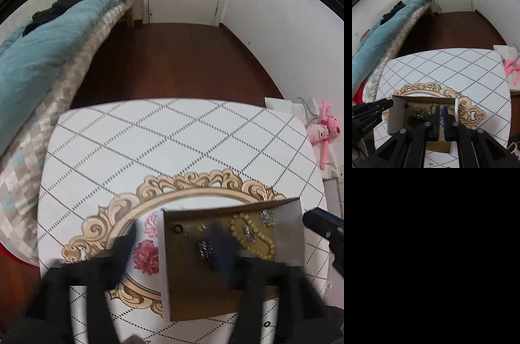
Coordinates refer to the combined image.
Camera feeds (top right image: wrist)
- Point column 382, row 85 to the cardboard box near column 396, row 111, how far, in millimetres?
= 204
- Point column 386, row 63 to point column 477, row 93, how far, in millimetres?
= 458
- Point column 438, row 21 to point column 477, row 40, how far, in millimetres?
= 954
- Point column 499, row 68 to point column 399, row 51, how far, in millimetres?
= 641
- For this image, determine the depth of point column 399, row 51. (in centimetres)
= 54.1
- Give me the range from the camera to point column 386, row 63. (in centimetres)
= 38.2
